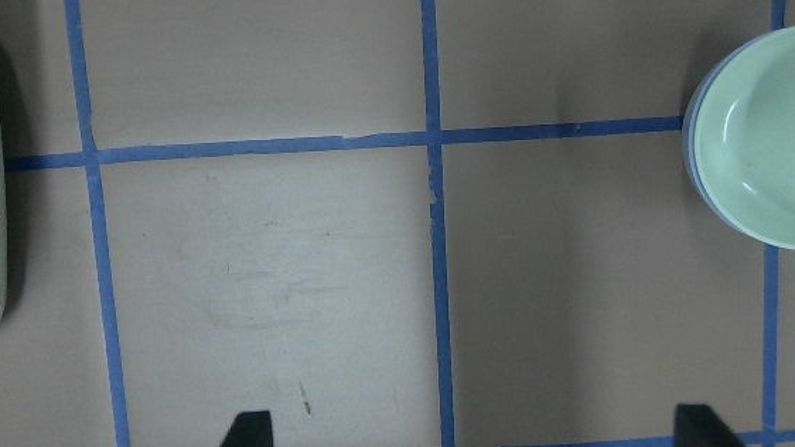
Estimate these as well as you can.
fingertip-to-green bowl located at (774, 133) lateral offset - 9.0 in right
gripper approach offset of the green bowl - 11.8 in
EE-frame vertical error the green bowl - 2.4 in up
